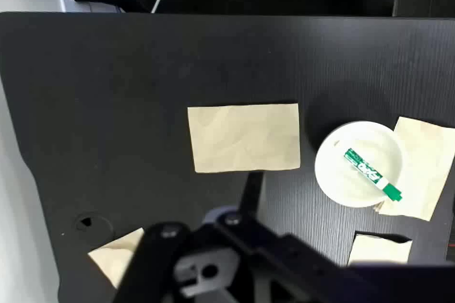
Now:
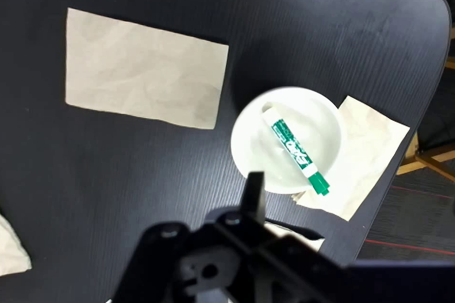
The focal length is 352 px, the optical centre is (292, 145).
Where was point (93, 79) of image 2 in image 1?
[210, 151]
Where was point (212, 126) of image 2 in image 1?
[298, 166]
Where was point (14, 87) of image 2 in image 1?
[162, 169]
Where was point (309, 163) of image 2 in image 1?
[380, 177]
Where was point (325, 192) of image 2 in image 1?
[399, 198]
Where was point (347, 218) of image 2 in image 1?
[428, 219]
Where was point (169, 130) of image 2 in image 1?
[267, 175]
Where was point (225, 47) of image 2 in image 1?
[295, 104]
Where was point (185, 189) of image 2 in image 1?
[287, 218]
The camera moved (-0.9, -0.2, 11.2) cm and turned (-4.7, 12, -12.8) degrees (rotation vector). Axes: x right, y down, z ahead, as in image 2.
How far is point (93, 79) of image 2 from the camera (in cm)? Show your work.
Match in image 1: (210, 151)
Lens distortion: small
Corrected for the turn = (210, 151) rotated by (4.7, -12, 12.8) degrees = (131, 93)
Parallax in x = 131 - 93 = 38 px
Pixels from centre = 131 - 292 = -161 px
Depth = (focal length * move right - pixels from centre * move ahead) / parallax = (352 * (-0.9) - (-161) * 11.2) / 38 = (-316.8 - (-1803.2)) / 38 = 1486.4 / 38 = 39.1 cm
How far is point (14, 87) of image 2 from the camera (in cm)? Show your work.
Match in image 1: (162, 169)
Lens distortion: small
Corrected for the turn = (162, 169) rotated by (4.7, -12, 12.8) degrees = (71, 100)
Parallax in x = 71 - 14 = 57 px
Pixels from centre = 71 - 292 = -221 px
Depth = (focal length * move right - pixels from centre * move ahead) / parallax = (352 * (-0.9) - (-221) * 11.2) / 57 = (-316.8 - (-2475.2)) / 57 = 2158.4 / 57 = 37.9 cm
